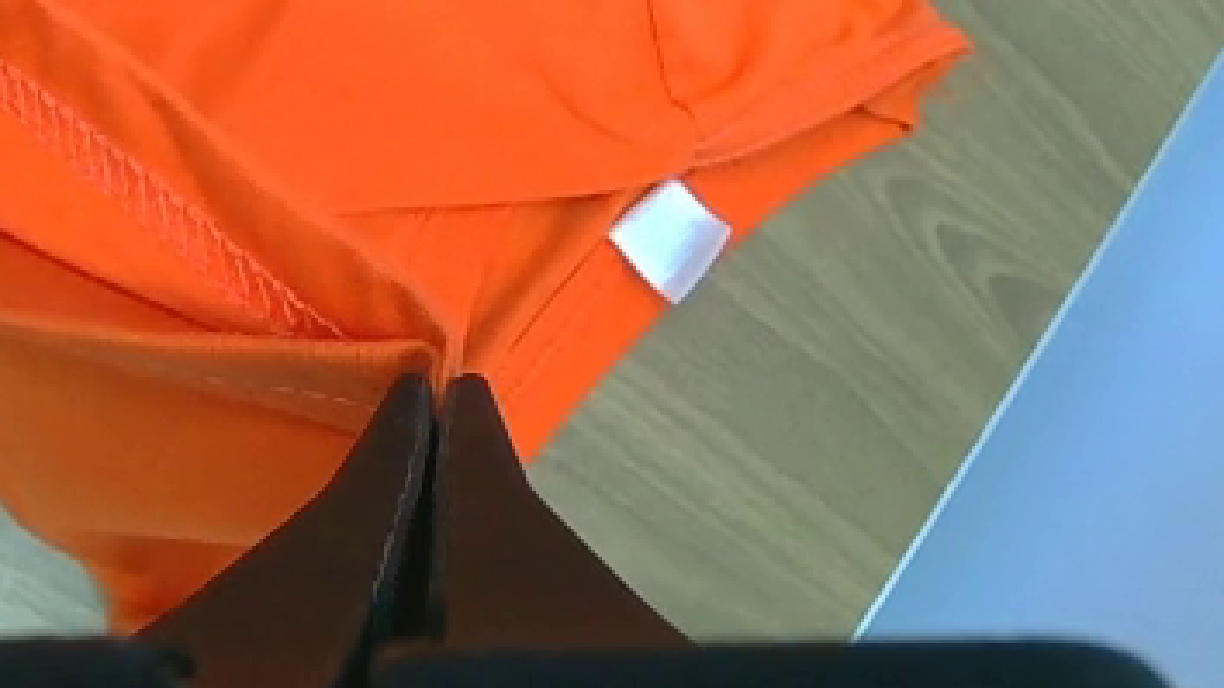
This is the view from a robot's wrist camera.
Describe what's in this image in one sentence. A dark two-jaw gripper is at a fold of orange fabric with a small white tag, lying on a wood-grain surface with a pale blue area to the right.
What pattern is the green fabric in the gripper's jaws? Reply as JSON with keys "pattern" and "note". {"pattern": "plain", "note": "the fabric is orange, not green"}
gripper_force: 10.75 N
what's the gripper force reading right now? The gripper force reads 10.75 N.
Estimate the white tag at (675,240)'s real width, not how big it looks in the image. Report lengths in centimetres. That'd be about 2.6 cm.
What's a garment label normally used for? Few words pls showing size, brand or care info
